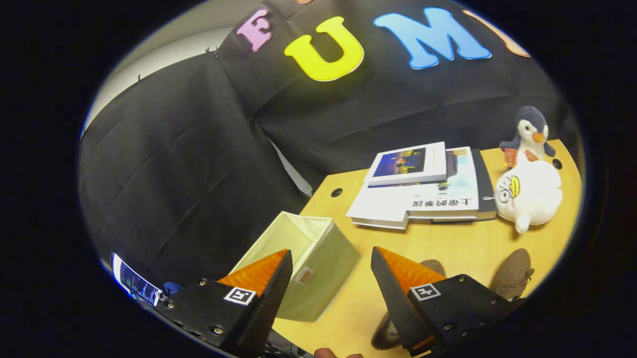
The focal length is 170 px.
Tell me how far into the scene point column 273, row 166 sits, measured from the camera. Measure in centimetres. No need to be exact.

109 centimetres

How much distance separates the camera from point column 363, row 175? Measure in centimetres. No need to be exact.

72 centimetres

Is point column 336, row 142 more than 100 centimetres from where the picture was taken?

no

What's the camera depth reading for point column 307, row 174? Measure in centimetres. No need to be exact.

109 centimetres

